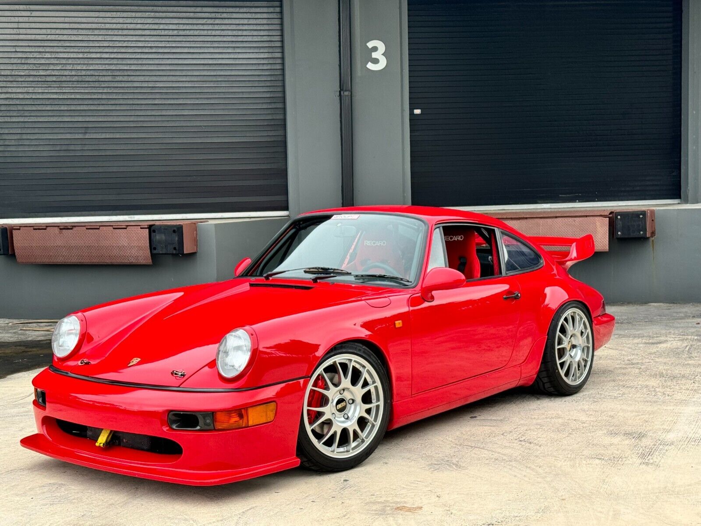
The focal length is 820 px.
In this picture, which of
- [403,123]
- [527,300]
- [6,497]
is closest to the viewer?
[6,497]

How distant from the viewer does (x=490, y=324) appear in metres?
4.68

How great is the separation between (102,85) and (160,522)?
7.72 meters

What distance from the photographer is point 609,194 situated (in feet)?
34.4

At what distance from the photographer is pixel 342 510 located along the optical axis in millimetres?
3352

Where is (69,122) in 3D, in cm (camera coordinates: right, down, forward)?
(-342, -171, 992)

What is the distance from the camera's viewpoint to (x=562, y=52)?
10336 mm

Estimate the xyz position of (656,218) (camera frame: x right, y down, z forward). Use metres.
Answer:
(3.60, -0.53, 9.62)

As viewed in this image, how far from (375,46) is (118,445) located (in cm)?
729

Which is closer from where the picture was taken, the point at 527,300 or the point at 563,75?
the point at 527,300

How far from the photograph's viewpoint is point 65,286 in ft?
31.3

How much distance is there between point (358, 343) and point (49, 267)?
6.67m

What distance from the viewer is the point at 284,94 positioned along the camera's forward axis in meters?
10.1

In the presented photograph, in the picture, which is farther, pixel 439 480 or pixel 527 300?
pixel 527 300

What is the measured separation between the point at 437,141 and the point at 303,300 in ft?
22.0

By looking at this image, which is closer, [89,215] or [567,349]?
[567,349]

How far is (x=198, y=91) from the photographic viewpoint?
10.0 m

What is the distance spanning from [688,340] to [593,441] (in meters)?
3.30

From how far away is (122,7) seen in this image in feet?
32.4

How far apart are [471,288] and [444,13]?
21.1ft

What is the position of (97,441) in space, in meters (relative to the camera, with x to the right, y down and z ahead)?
(-1.11, 0.78, 3.58)

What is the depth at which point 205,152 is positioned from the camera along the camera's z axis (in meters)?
10.1

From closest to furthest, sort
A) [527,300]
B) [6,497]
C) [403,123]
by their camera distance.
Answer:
[6,497]
[527,300]
[403,123]
